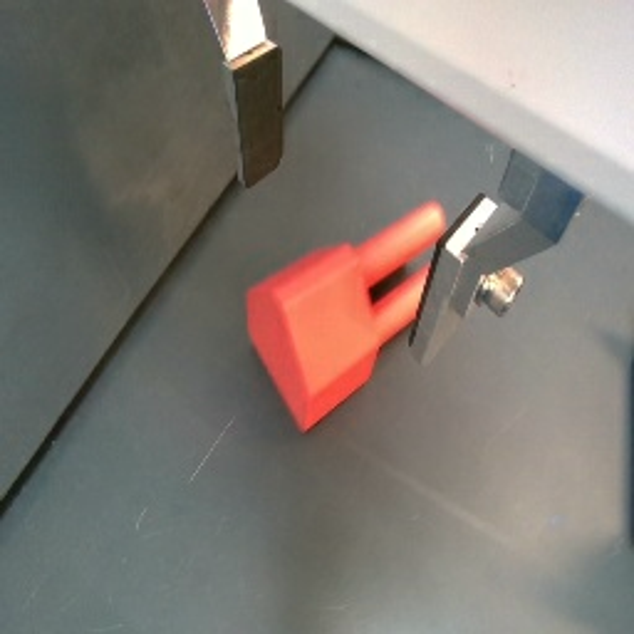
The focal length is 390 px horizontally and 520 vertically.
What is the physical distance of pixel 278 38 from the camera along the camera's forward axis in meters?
0.29

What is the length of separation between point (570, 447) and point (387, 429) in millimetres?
90

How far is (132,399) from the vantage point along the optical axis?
0.634ft

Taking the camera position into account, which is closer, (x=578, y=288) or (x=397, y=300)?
(x=397, y=300)

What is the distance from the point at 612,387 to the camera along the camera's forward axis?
20.2cm

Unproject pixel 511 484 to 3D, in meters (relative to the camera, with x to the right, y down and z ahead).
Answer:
(0.094, 0.057, 0.179)

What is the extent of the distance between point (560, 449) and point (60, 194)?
0.26 metres

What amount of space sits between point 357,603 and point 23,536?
14.3 centimetres

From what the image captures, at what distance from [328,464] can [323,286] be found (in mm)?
64

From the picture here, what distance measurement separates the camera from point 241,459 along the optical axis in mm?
181

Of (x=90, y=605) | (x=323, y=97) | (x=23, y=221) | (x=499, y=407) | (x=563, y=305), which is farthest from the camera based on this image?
(x=323, y=97)

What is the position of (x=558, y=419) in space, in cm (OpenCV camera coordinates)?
(12.5, 3.8, 19.3)

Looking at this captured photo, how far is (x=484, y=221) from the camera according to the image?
0.11 metres

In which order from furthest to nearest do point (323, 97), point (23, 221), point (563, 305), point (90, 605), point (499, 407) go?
1. point (323, 97)
2. point (563, 305)
3. point (499, 407)
4. point (23, 221)
5. point (90, 605)

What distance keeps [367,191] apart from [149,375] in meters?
0.16

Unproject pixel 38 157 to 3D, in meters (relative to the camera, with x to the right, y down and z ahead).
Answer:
(-0.127, -0.057, 0.179)

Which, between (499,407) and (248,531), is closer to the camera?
(248,531)

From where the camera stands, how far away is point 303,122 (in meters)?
0.29

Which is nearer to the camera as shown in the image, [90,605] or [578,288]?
[90,605]

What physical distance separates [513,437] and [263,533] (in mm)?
125

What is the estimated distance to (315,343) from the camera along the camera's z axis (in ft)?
0.53

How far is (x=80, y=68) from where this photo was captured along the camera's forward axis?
0.636 feet

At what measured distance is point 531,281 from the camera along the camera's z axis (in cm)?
23.2
